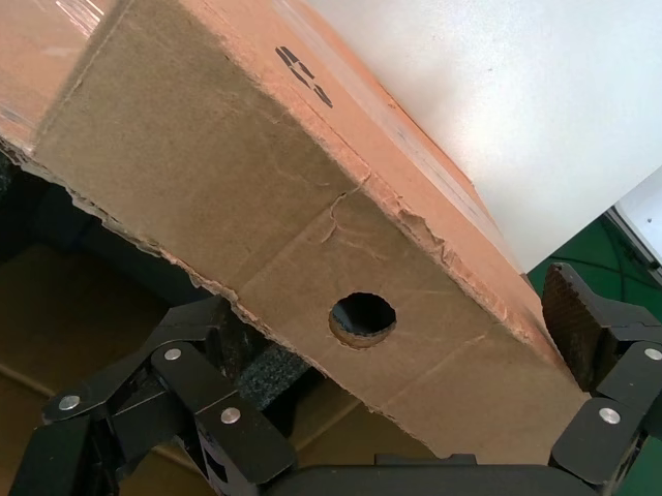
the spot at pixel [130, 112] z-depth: 0.098m
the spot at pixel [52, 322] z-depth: 0.397m
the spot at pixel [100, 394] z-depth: 0.098m
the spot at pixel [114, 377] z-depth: 0.103m
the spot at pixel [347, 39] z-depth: 0.307m
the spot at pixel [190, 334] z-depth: 0.119m
